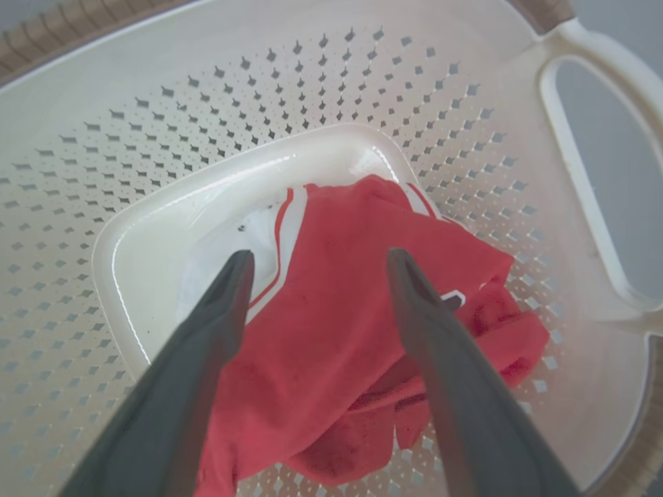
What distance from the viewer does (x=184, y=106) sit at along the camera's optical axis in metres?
0.163

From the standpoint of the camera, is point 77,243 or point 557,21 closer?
point 557,21

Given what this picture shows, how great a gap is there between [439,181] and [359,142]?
0.066m

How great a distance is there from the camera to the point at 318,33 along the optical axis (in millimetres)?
143

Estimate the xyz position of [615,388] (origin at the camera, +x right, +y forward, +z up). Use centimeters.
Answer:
(12.9, 15.2, -6.4)

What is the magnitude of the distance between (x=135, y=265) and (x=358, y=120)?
0.190 m

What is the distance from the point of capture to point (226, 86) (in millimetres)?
160

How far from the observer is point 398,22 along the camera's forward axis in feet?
0.478

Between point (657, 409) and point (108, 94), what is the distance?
0.861ft

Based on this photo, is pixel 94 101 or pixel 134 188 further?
pixel 134 188

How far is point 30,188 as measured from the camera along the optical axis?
164 mm

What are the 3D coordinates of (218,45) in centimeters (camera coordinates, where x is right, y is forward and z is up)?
(-4.6, 13.3, 8.2)

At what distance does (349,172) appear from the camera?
254 millimetres

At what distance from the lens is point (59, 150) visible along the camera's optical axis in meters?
0.155

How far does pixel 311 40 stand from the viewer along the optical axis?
14.6cm

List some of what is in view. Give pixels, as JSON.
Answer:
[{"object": "clothes", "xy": [337, 311]}]

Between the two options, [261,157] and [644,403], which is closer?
[644,403]

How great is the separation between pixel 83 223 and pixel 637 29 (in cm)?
45.6
